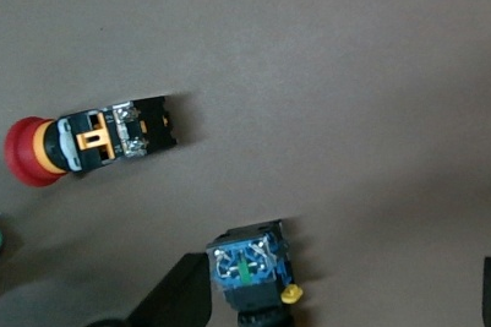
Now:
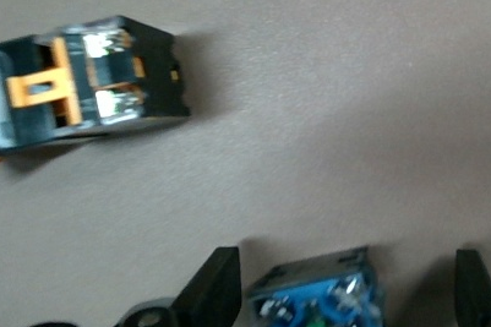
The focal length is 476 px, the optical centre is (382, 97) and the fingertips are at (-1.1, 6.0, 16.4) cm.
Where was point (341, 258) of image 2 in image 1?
[260, 227]
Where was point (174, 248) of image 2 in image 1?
[171, 218]
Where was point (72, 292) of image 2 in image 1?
[115, 242]
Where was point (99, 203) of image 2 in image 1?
[127, 192]
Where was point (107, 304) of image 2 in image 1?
[135, 250]
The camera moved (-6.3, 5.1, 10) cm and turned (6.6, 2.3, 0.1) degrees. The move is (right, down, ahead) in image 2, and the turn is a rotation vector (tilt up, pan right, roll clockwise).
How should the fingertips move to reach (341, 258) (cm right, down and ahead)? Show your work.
In image 1: (260, 227)
Lens distortion: small
Corrected for the turn = (260, 227) rotated by (-6.6, -2.3, -0.1) degrees = (234, 290)
Shift in x = 234 - 341 = -107 px
Pixels from centre = 234 - 382 = -148 px
Depth = (focal length * move right - pixels from centre * move ahead) / shift = (476 * (-6.3) - (-148) * 10) / (-107) = (-2998.8 - (-1480)) / (-107) = -1518.8 / (-107) = 14.2 cm
Right of the camera = (x - centre x) * depth / focal length = (341 - 382) * 14.2 / 476 = -1.2 cm
Down from the camera = (y - centre y) * depth / focal length = (258 - 97) * 14.2 / 476 = 4.8 cm
Offset = (right, down, depth) - fingertips = (-1.2, 4.8, 14.2) - (-1.1, 6.0, 16.4) = (-0.1, -1.2, -2.2) cm
If I closed now, would that point be between the fingertips? maybe
